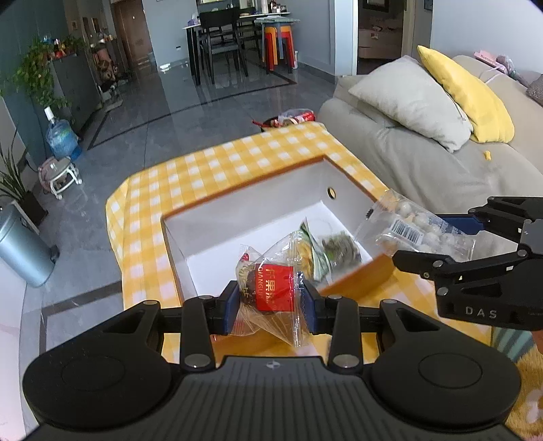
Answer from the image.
**Question:** whether the grey sofa near (424, 163) is farther from the viewer than the yellow-green bag near (313, 253)
Return a boolean.
**Answer:** true

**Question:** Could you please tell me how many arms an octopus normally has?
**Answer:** An octopus normally has eight arms.

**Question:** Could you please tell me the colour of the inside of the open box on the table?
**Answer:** White.

**Question:** Can you estimate how far the grey sofa near (424, 163) is from the spot near (356, 271)?
**Answer:** Estimated: 52.5 cm.

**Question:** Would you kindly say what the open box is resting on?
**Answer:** The open box is resting on a checked cloth that covers the table.

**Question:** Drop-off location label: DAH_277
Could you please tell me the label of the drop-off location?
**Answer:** The drop-off location is labelled DAH_277.

**Question:** Quick one: depth of the spot near (274, 288)?
**Answer:** Somewhere near 13.1 cm.

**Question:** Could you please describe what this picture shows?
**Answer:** Black robot grippers hold clear plastic packages over an open box on a cloth-covered table, in a room with a sofa and a shiny tiled floor.

